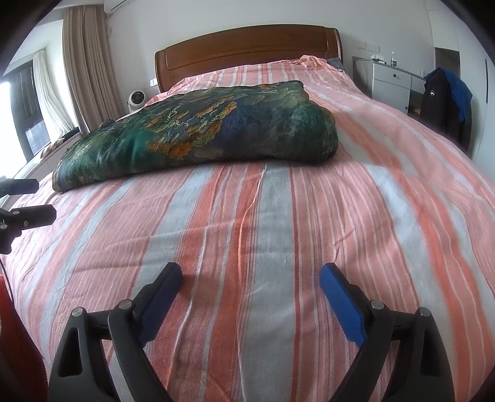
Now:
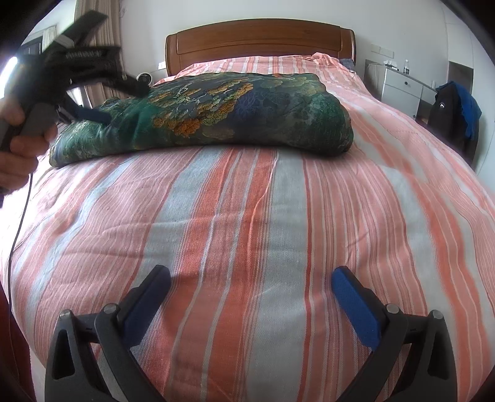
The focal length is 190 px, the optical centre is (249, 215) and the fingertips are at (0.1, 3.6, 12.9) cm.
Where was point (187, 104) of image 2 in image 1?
[177, 128]
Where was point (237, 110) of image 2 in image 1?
[223, 130]
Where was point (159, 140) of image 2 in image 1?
[155, 163]
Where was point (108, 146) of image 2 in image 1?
[108, 170]
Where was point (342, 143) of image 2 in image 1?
[326, 150]
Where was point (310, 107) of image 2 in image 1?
[291, 119]
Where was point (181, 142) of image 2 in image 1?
[175, 163]
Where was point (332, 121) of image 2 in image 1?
[314, 130]
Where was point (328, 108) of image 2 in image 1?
[309, 118]
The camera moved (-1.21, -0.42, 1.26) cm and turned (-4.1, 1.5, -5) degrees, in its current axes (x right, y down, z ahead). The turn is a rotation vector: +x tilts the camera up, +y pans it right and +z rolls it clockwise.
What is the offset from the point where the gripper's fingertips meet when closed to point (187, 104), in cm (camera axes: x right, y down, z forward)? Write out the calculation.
Match in image 1: (177, 128)
Lens distortion: too large to triangulate
Depth by eye ≈ 18.1 cm
Right of the camera ≈ -7.1 cm
Down from the camera ≈ -12.7 cm
From the fingertips = (right, down, depth) - fingertips = (-7.1, -12.7, 18.1) - (0.1, 3.6, 12.9) = (-7.2, -16.3, 5.2) cm
Is that point where the fingertips would close? no
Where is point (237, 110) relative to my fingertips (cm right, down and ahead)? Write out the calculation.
Match in image 1: (223, 130)
Lens distortion: large, but it mostly cancels out here
With the camera's turn undone = (223, 130) rotated by (4.1, -1.5, 5) degrees = (225, 111)
Shift in x = 225 - 237 = -12 px
Pixels from centre = 225 - 249 = -24 px
Depth = (focal length · move right - pixels from centre · move ahead) / shift = (190 · (-1.21) - (-24) · 1.26) / (-12) = (-229.9 - (-30.24)) / (-12) = -199.66 / (-12) = 16.6 cm
Right of the camera ≈ -1.2 cm
Down from the camera ≈ -10.2 cm
From the fingertips = (right, down, depth) - fingertips = (-1.2, -10.2, 16.6) - (0.1, 3.6, 12.9) = (-1.3, -13.8, 3.7) cm
Is that point where the fingertips would close? no
